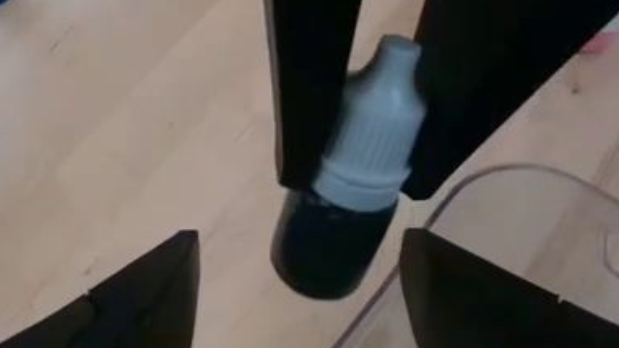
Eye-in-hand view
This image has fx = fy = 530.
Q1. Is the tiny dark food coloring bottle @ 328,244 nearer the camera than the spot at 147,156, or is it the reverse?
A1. tiny dark food coloring bottle @ 328,244

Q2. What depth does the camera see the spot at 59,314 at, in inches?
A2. 2.5

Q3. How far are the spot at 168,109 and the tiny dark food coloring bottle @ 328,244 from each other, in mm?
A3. 242

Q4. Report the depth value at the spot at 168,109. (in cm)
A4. 30.6

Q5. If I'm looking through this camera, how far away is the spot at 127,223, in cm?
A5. 28.2

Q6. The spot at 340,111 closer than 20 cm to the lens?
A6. yes

